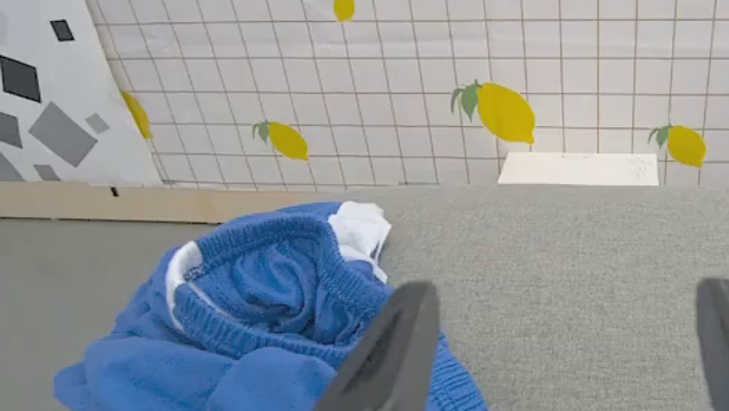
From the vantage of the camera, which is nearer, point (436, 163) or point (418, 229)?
point (418, 229)

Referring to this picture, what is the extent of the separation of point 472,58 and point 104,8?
523 mm

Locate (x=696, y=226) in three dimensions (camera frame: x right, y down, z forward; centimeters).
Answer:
(19.5, 1.1, 38.2)

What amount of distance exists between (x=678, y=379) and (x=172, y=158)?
1.032 metres

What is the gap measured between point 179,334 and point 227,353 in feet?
0.119

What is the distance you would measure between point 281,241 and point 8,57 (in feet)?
3.281

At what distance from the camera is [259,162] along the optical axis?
3.779 ft

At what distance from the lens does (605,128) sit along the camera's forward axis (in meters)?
0.929

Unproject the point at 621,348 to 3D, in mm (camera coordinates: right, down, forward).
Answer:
(118, 66, 302)

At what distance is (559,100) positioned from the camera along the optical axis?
933 millimetres

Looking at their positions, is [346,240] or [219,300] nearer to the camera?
[219,300]

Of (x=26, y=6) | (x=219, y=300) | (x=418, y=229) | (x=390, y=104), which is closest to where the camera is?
(x=219, y=300)

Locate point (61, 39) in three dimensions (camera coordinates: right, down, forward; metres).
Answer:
(-0.428, -0.237, 1.133)

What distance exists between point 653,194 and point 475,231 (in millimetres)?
122

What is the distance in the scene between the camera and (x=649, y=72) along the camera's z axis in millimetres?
869

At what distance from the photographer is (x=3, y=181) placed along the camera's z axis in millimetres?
1340

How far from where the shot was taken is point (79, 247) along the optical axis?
128.8 cm

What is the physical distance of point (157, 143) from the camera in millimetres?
1190

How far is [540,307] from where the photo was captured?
0.343m

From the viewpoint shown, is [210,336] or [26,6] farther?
[26,6]

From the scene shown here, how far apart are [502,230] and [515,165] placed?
1.860 ft

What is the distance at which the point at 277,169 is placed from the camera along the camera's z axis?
3.762 feet

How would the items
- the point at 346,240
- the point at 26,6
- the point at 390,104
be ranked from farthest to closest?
the point at 26,6
the point at 390,104
the point at 346,240
